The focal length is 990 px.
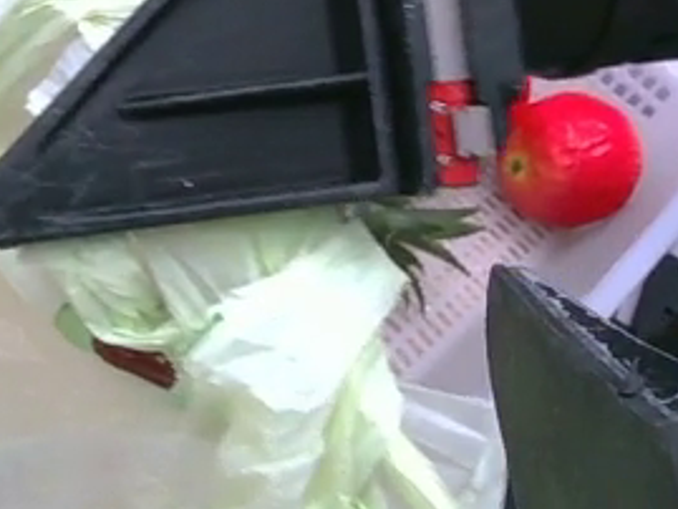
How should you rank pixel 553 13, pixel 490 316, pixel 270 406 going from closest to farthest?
1. pixel 490 316
2. pixel 270 406
3. pixel 553 13

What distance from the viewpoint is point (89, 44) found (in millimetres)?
194

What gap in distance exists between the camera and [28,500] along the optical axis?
234 mm

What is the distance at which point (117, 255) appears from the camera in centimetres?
19.5

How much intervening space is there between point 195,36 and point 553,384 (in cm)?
10.4

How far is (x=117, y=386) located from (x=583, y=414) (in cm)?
13.7

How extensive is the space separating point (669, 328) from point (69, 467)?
0.371 meters

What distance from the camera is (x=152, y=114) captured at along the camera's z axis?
188 mm

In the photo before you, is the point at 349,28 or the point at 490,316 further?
the point at 349,28

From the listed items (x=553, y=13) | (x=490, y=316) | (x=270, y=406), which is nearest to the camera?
(x=490, y=316)

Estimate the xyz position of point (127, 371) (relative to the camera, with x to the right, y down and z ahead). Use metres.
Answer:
(-0.046, 0.025, 0.214)

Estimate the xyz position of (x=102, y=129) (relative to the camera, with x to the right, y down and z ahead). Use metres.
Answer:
(-0.046, -0.024, 0.186)

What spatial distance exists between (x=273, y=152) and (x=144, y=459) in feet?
0.255

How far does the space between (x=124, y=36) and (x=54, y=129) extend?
0.88 inches

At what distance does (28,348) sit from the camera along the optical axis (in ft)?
0.759

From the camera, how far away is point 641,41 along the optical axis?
8.72 inches

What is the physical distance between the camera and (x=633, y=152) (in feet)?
1.865

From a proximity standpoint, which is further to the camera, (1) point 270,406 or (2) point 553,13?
(2) point 553,13

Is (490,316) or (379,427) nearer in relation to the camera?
(490,316)

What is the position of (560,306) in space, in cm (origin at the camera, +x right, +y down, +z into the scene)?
(2.7, 0.6, 12.6)

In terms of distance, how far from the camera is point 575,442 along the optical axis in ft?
0.371

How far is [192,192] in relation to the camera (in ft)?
0.625
